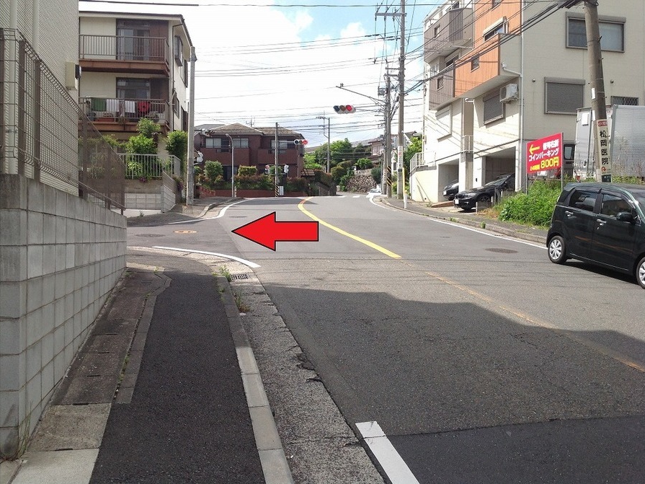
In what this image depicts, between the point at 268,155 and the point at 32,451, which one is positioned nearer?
the point at 32,451

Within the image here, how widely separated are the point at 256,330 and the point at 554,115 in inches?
945

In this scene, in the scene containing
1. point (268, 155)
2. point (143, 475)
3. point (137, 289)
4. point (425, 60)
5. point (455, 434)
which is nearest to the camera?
point (143, 475)

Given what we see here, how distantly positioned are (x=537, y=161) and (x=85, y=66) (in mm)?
22838

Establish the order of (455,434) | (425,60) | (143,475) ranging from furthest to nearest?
(425,60) → (455,434) → (143,475)

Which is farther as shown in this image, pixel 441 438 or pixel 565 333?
pixel 565 333

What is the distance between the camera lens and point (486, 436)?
4.12 m

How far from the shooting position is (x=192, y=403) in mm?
4572

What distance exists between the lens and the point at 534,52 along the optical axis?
2669 centimetres

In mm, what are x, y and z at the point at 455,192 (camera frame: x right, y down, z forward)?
(7068, -2597, 31491)

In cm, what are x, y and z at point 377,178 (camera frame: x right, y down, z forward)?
(689, -797, 7468)

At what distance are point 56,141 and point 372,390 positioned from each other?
11.7 ft

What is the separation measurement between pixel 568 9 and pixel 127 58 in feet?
72.4

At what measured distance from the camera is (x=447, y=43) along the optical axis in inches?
1267

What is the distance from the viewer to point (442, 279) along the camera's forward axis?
1015 centimetres

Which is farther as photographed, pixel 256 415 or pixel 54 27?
pixel 54 27

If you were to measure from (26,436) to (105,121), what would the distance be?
29.3m

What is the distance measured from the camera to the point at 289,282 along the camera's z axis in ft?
32.5

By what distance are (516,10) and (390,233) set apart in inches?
580

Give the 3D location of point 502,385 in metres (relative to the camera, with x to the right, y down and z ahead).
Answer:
(1.54, 1.22, 5.07)

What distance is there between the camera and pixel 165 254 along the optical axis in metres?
13.2

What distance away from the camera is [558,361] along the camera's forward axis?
18.7 feet

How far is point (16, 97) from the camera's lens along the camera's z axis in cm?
419
